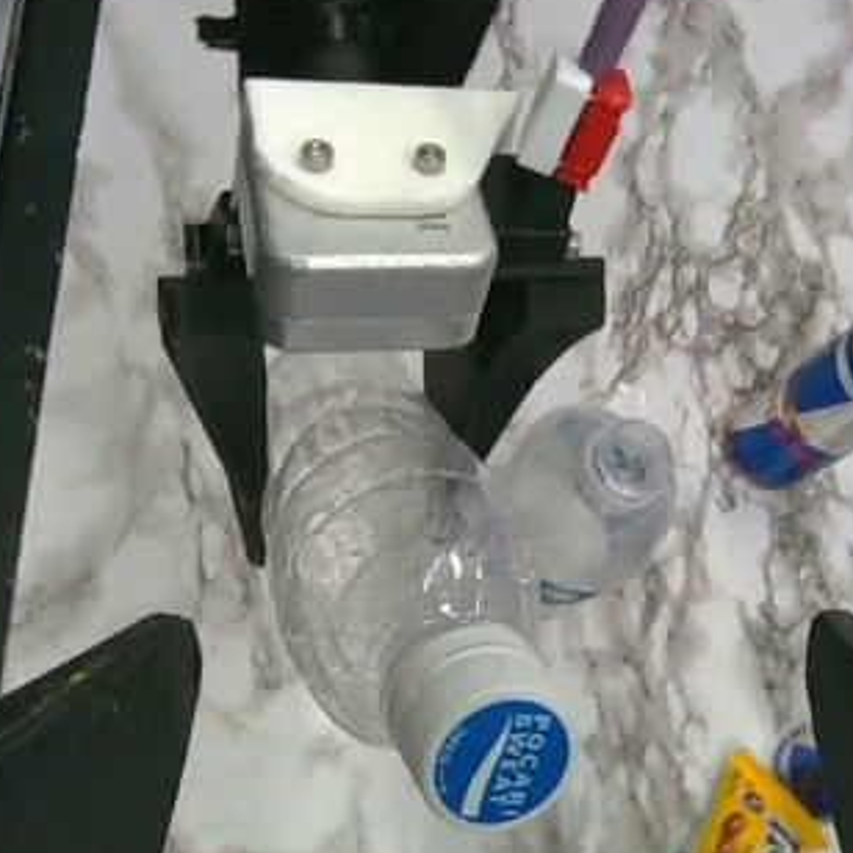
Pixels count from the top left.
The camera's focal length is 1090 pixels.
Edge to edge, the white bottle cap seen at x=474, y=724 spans 0.029 m.
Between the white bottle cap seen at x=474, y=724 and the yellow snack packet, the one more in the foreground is the white bottle cap.
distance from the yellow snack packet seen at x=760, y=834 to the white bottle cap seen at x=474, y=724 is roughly 0.380 m
